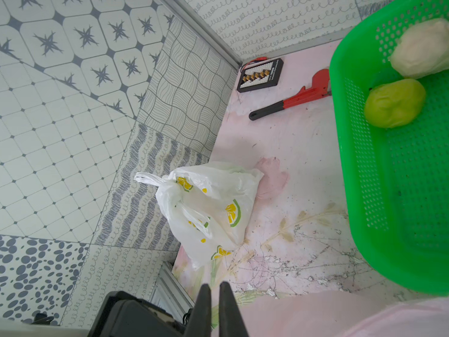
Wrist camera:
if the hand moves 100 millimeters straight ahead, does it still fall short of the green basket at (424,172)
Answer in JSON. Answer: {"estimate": true}
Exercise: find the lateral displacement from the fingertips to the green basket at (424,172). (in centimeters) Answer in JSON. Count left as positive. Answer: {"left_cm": -31.1}
